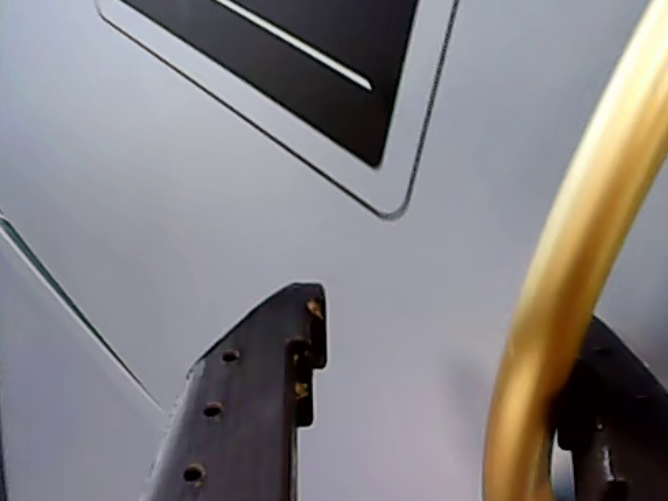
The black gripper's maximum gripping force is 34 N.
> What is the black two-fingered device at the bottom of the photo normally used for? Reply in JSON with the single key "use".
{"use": "gripping and holding objects"}
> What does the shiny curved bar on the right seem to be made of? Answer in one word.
Metal
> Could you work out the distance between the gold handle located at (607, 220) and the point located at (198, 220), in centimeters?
16.4
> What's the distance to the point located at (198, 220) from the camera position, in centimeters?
25.7
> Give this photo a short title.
Gripper beside a shiny curved bar
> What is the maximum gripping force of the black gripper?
34 N
